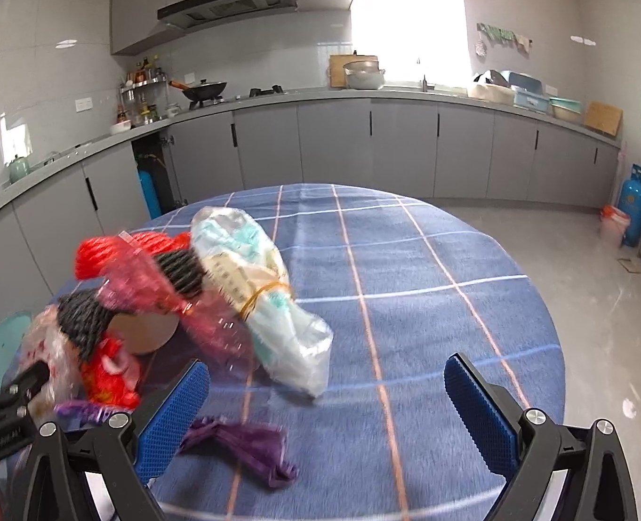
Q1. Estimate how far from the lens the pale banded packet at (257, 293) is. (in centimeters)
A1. 18.8 cm.

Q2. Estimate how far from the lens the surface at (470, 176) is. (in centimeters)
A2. 174.3 cm.

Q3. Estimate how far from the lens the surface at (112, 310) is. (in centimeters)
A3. 15.6 cm.

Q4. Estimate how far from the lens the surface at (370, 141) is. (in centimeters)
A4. 163.3 cm.

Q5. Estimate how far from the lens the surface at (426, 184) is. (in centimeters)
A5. 178.3 cm.

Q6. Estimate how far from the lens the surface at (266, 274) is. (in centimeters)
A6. 20.1 cm.

